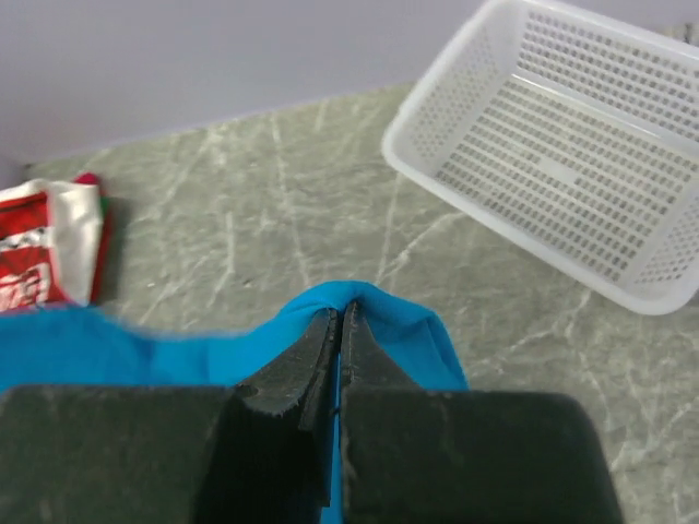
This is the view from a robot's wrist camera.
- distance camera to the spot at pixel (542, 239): 52.1 cm
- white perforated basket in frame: yes
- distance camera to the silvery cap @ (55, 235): can't see any silvery cap
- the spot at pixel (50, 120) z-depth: 73.3 cm
